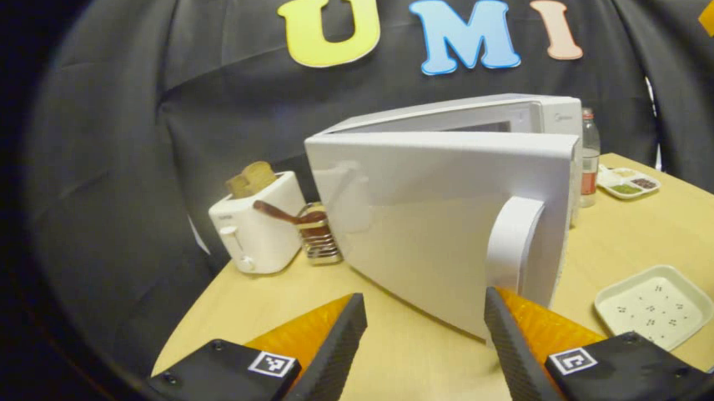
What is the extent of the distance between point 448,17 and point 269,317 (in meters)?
1.03

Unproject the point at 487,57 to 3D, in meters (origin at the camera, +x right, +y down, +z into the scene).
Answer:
(0.402, -0.531, 0.674)

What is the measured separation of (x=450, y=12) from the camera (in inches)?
24.99

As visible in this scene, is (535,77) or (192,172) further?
(192,172)

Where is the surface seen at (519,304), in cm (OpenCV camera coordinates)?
(7.9, 6.5, 11.0)

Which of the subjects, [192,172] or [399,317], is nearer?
[399,317]

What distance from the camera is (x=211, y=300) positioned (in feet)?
1.53

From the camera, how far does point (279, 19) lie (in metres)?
0.67

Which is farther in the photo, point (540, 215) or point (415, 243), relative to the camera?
point (415, 243)

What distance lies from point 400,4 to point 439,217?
0.86 m

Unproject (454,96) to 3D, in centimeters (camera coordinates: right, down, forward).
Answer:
(29.5, -37.5, 73.8)

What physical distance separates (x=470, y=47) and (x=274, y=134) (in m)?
0.71

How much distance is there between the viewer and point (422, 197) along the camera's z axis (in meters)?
0.21

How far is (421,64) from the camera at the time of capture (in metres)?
0.71

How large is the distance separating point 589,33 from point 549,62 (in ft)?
0.99

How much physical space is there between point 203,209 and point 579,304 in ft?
3.52

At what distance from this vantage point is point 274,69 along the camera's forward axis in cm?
71.9

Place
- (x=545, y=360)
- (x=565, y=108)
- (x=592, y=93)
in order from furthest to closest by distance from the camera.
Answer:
(x=592, y=93) → (x=565, y=108) → (x=545, y=360)

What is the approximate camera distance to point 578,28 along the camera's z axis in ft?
1.78

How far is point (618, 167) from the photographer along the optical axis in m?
0.49

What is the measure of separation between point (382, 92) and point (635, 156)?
1.12m

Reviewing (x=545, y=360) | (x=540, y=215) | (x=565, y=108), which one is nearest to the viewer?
(x=545, y=360)

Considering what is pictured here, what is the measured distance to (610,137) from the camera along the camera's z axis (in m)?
0.66
